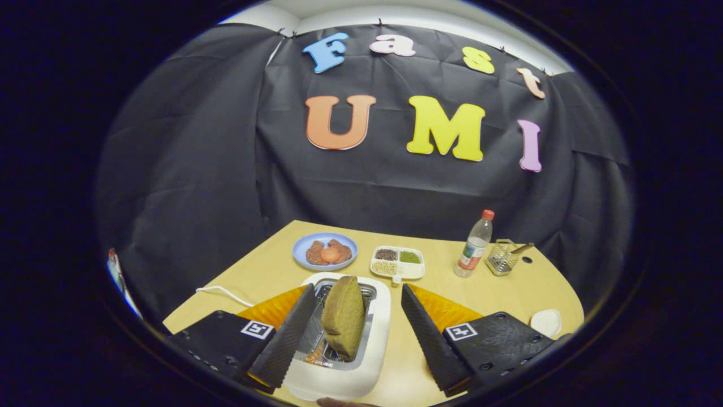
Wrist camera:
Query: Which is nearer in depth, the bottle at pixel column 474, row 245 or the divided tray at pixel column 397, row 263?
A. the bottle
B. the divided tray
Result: A
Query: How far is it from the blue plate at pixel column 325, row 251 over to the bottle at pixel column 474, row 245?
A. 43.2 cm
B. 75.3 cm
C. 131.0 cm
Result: A
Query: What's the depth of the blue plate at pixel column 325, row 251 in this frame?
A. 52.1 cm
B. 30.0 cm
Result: A
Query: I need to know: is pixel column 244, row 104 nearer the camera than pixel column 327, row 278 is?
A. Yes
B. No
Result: B
